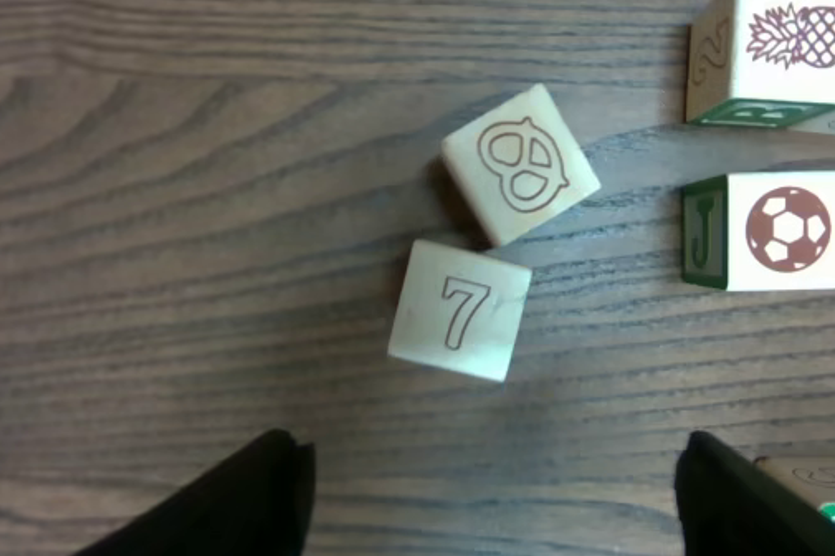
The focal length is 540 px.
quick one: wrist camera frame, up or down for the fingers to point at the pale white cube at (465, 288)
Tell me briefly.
Should be up.
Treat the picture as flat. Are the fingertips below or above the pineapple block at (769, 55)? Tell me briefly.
In the picture, the fingertips are below the pineapple block at (769, 55).
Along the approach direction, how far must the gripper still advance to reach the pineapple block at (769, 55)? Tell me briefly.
2.7 in along the approach axis.
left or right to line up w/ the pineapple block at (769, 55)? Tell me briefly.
Right, I think.
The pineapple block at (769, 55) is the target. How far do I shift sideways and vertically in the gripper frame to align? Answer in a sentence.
To center the pineapple block at (769, 55) on the tool axis, the gripper moves 2.8 in to the right and 2.5 in up.
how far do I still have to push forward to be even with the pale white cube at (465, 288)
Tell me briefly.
Roughly 1.8 in.
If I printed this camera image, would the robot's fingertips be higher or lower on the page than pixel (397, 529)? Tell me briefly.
In the camera image, the robot's fingertips appear higher than pixel (397, 529).
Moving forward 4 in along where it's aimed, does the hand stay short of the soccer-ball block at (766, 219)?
no
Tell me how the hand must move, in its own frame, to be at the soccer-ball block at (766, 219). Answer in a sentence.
Shift 2.8 in to the right, 1.0 in up and 2.1 in forward.
